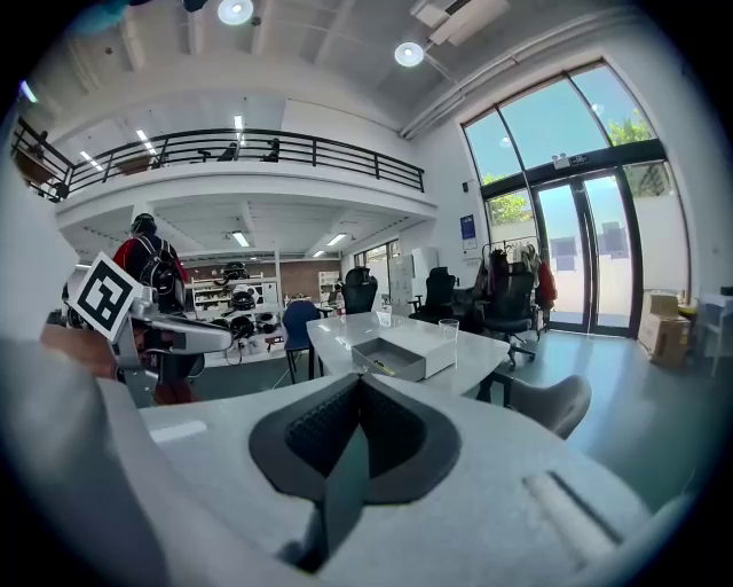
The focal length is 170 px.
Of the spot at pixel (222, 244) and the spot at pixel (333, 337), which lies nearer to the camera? The spot at pixel (333, 337).
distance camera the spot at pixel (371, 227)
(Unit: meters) 5.02 m.
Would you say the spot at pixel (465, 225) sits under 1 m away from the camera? No.
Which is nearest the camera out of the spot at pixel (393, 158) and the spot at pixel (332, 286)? The spot at pixel (393, 158).
